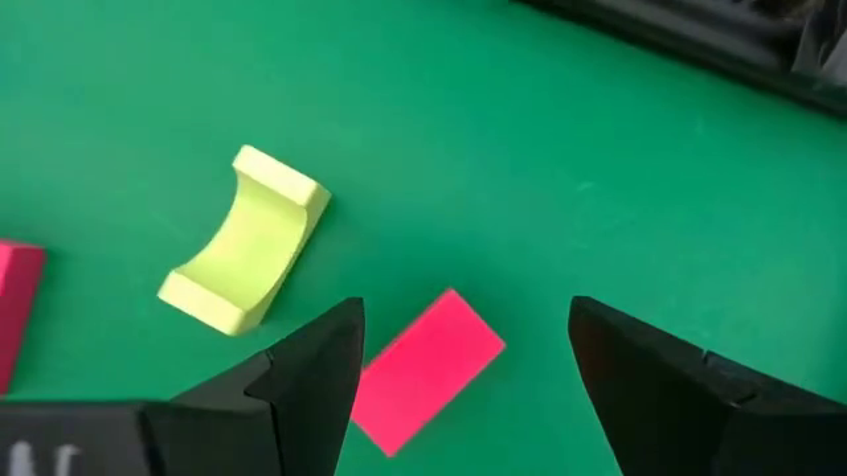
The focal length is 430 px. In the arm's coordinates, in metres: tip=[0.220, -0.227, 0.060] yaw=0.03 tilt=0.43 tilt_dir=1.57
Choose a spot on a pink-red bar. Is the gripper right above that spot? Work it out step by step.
Pink-red bar: at (426, 370)
Where the gripper would land: (451, 299)
Offset right in the image: about -0.009 m
Offset up in the image: about -0.025 m
Image right, in the arm's axes = (cos(yaw), sin(yaw)) = (cos(0.03), sin(0.03)) = (1.000, 0.030)
Image up, in the arm's axes = (-sin(yaw), cos(yaw)) = (-0.030, 1.000)
Move = offset right * image right + offset up * image up = -0.009 * (1.000, 0.030) + (-0.025) * (-0.030, 1.000) = (-0.008, -0.025) m
Target = tip + move = (0.220, -0.227) + (-0.008, -0.025) = (0.212, -0.252) m
Length of the move = sqrt((-0.008)^2 + (-0.025)^2) = 0.026 m
Lined up (within 0.02 m)? 0.026 >= 0.02, so no
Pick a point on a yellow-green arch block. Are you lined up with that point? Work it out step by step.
Yellow-green arch block: at (248, 241)
Where the gripper would land: (451, 299)
Offset right in the image: about -0.074 m
Offset up in the image: about 0.021 m
Image right, in the arm's axes = (cos(yaw), sin(yaw)) = (cos(0.03), sin(0.03)) = (1.000, 0.030)
Image up, in the arm's axes = (-sin(yaw), cos(yaw)) = (-0.030, 1.000)
Move = offset right * image right + offset up * image up = -0.074 * (1.000, 0.030) + 0.021 * (-0.030, 1.000) = (-0.075, 0.019) m
Target = tip + move = (0.220, -0.227) + (-0.075, 0.019) = (0.145, -0.208) m
Length of the move = sqrt((-0.075)^2 + 0.019^2) = 0.077 m
Lined up (within 0.02 m)? 0.077 >= 0.02, so no
